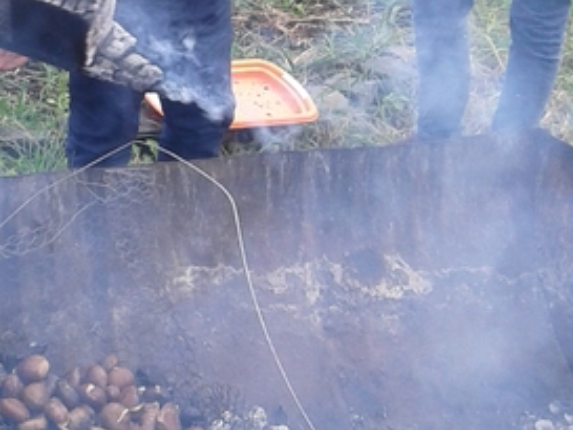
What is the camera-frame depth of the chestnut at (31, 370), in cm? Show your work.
Opposite edges: (16, 369), (49, 369)
Physical span across the view: about 6.3 cm
Apparent span = 49 - 16 = 33 px
Focal length: about 1120 px
Depth = focal length * physical span / apparent span = 1120 * 6.3 / 33 = 213.8 cm
